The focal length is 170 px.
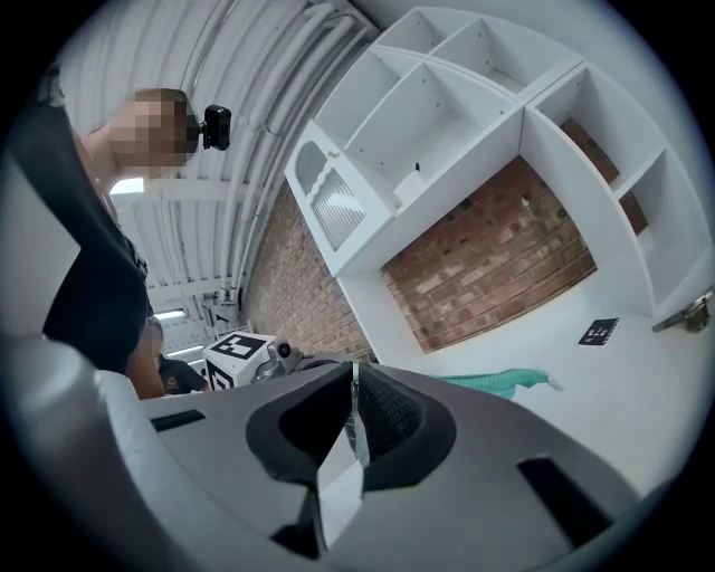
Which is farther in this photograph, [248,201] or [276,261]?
[276,261]

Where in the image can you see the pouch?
(504, 382)

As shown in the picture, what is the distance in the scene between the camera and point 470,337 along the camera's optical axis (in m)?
0.582

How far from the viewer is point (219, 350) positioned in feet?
0.494

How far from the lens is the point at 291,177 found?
696mm

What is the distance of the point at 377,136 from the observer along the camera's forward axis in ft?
1.529

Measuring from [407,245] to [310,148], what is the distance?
580 mm

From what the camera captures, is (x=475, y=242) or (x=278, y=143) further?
(x=278, y=143)

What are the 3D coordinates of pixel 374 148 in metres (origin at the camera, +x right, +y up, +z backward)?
(0.059, 0.482, -0.507)

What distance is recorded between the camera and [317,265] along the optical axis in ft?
3.821

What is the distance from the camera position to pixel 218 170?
1.171m

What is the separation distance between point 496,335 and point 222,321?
4692mm

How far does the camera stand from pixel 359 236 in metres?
0.476

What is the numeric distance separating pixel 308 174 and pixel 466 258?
2.304 ft

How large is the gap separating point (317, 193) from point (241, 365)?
2.011ft

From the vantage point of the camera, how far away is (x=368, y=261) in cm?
60.6

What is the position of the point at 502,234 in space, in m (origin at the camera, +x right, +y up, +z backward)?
(0.498, 0.170, -0.468)

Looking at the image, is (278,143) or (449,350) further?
(278,143)
